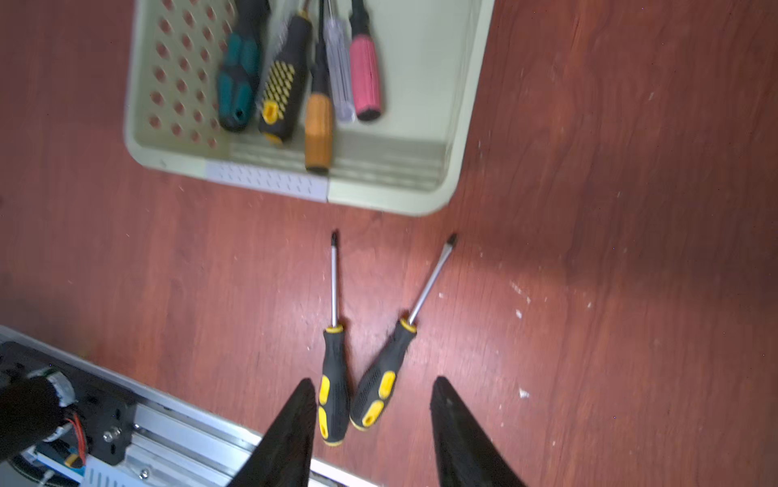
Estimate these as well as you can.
fingertips to the pink-handled screwdriver at (366, 82), full move in tool frame pls
(Unit: centimetres) Round it. Digits only. Positive means right and down and forward.
Answer:
-1, -10, 17
how to center the jaws on the teal-handled screwdriver at (239, 72)? left or right, up or down, how much
(Unit: centimetres) Round it. Digits only. Positive means right and down.
Answer:
-12, -10
Along the gripper's axis, how far is the teal-handled screwdriver at (239, 72) ahead of the jaws? (Unit: centimetres) Round it. Digits only.
Answer:
19
